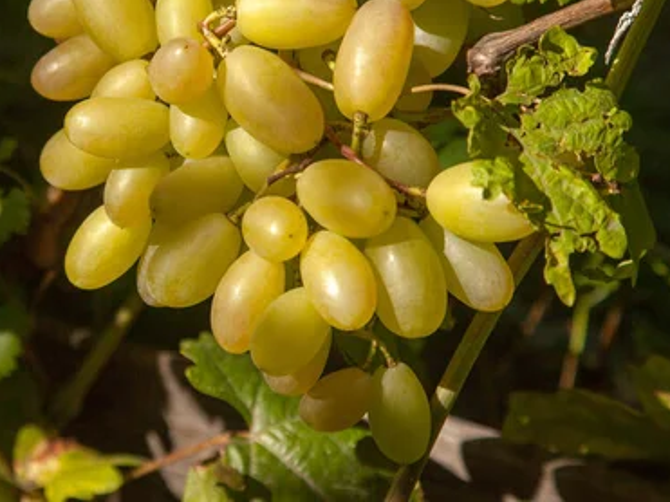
farther target (the green leaf at 284,436, the green grape at 409,280) ... The green leaf.
the green grape at 409,280 overall length ... 26 millimetres.
distance camera to the ripe yellow-green grape at 374,58 ... 349 millimetres.
